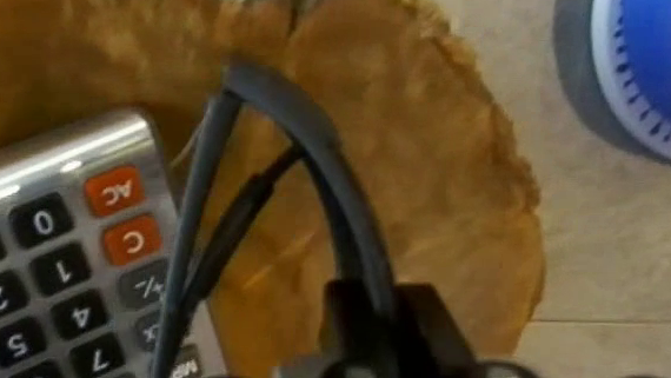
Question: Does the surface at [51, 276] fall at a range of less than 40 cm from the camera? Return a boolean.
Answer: True

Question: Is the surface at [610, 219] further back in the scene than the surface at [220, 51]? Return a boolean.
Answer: True

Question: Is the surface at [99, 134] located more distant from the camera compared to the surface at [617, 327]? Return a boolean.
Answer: False

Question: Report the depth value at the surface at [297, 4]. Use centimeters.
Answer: About 21.0 cm.

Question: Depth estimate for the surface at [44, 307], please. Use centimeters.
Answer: About 22.5 cm.

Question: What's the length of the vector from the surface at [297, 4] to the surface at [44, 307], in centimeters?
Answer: About 10.4 cm.

